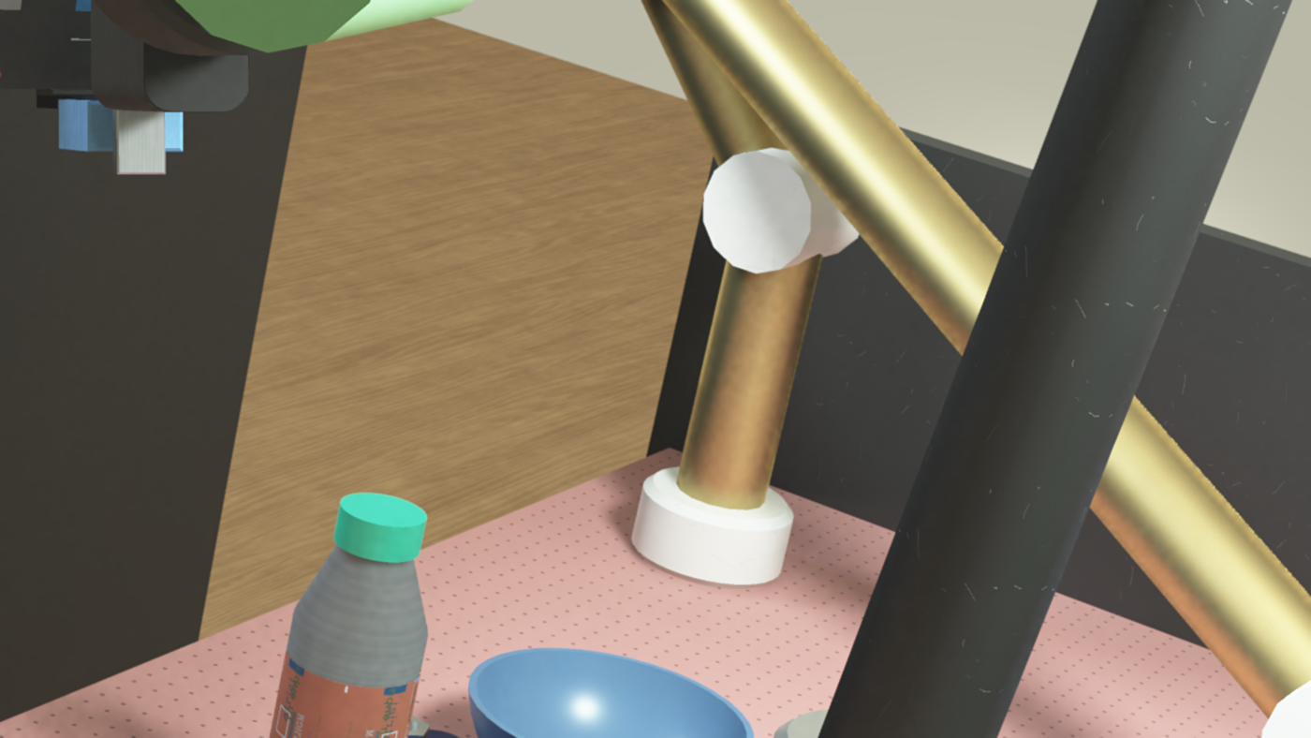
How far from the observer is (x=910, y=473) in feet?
5.297

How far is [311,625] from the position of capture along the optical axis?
109.6 centimetres

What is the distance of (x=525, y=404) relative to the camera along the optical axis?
13.386 feet

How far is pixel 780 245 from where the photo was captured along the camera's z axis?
4.743 ft

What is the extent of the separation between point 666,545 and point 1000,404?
2.146 ft

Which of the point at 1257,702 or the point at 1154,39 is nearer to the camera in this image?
the point at 1154,39

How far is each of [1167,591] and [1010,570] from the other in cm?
39.7

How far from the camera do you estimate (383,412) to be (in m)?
3.931

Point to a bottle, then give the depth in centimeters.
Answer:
(358, 629), 109.0 centimeters

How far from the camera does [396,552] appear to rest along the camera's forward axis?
109.1 cm

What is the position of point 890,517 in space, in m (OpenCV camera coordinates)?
(0.118, 0.075, 1.624)

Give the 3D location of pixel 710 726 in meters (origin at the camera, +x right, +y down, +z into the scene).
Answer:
(0.022, 0.141, 1.267)

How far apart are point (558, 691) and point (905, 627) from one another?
426 mm

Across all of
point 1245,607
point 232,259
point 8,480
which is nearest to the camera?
point 1245,607

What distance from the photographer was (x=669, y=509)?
1.489 metres

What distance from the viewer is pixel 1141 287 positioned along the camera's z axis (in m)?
0.836

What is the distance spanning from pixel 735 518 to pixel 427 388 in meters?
2.592

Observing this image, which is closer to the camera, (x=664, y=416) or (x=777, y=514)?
(x=777, y=514)
